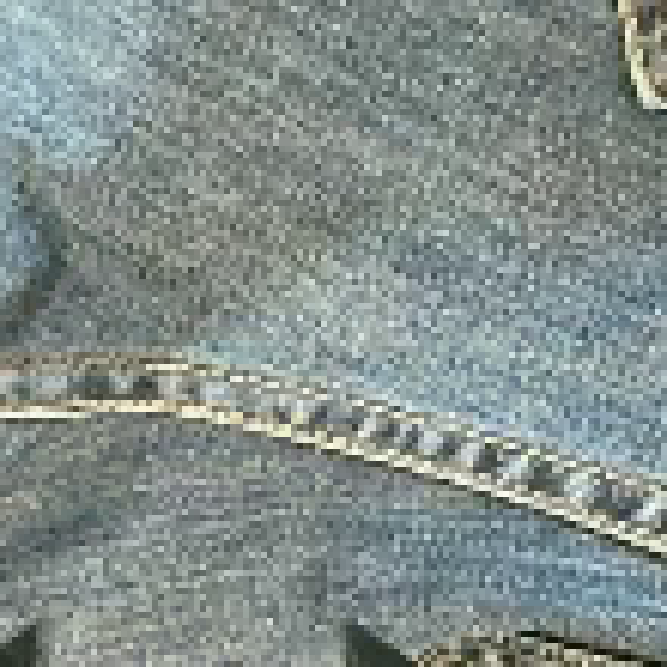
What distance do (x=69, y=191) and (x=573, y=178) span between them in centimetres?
8.5

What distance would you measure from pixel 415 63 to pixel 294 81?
0.020 metres

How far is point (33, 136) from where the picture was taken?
246 millimetres

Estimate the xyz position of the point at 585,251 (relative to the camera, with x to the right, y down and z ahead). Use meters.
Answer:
(0.040, -0.013, 0.237)

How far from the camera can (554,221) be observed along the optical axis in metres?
0.237

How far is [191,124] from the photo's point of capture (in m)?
0.240

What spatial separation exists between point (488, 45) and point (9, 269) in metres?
0.089

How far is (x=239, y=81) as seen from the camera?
239 millimetres

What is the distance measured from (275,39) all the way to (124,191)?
3.6cm

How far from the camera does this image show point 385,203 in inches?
9.50

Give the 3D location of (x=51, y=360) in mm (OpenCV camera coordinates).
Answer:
(-51, 5, 248)

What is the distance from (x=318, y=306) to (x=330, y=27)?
0.046 m

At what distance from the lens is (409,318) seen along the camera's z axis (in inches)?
9.51

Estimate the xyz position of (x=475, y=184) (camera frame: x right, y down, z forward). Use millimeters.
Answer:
(23, -24, 239)

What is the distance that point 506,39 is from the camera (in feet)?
0.771

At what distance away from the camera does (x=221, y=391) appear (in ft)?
0.807

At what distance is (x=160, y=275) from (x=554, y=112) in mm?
70

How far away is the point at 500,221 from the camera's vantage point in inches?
9.40
